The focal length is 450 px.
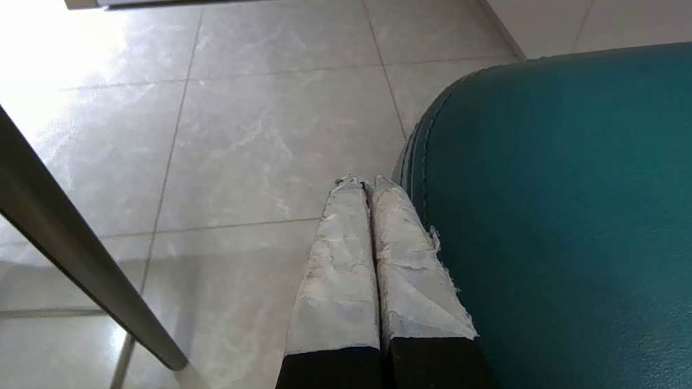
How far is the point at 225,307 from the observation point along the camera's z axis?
0.84 meters

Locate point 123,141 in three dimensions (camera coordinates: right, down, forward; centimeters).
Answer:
(-58.0, -13.8, 115.5)

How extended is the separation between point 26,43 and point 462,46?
1418 mm

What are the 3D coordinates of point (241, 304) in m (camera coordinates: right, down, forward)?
(-0.202, 0.213, 0.850)

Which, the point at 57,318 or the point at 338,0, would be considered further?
the point at 338,0

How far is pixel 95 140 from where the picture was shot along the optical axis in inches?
45.46

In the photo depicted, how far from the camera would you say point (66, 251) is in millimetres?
449

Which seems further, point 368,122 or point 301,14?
point 301,14

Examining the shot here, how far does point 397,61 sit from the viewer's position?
144.3cm

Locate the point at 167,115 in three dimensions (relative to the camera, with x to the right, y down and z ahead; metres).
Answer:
(-0.492, -0.215, 1.229)

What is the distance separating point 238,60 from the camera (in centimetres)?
142.6

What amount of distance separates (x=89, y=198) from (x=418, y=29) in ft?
3.77

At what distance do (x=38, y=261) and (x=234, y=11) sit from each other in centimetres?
111.2

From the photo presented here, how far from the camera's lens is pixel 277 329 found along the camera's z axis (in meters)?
0.82

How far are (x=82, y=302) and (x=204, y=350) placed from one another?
0.874 feet

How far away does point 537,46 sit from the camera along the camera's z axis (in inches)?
42.85

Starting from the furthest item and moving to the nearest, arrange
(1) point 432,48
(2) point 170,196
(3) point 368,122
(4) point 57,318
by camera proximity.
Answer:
1. (1) point 432,48
2. (3) point 368,122
3. (2) point 170,196
4. (4) point 57,318

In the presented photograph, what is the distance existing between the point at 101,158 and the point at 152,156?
0.417 feet

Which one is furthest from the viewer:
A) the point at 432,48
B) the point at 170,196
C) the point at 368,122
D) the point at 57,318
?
the point at 432,48

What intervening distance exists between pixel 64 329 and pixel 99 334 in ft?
0.23

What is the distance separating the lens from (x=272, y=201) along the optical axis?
1.04 meters

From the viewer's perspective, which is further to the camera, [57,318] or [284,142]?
[284,142]

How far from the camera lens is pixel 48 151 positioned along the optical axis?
3.673ft
